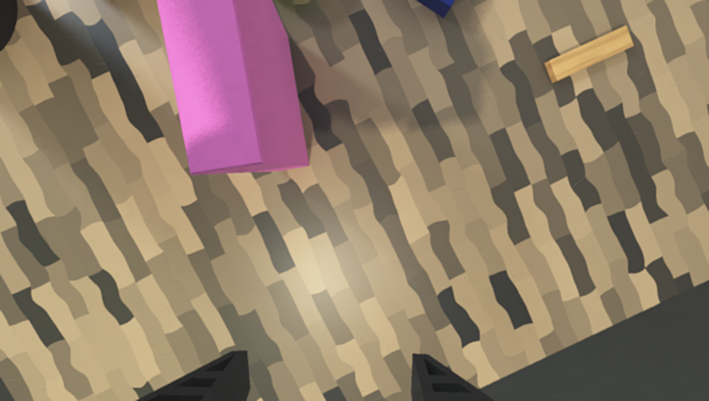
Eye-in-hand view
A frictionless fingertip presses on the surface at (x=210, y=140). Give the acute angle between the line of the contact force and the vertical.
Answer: about 0°
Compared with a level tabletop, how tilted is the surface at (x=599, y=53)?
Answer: about 0°
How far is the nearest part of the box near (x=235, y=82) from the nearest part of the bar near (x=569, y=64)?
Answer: about 19.7 centimeters
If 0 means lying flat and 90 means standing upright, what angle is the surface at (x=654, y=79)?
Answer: about 0°
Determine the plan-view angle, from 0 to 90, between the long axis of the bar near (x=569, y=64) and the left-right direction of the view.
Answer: about 25°
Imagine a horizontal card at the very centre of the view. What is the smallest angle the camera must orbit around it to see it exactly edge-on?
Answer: about 85°
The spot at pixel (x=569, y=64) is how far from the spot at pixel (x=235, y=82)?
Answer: about 27.1 centimeters
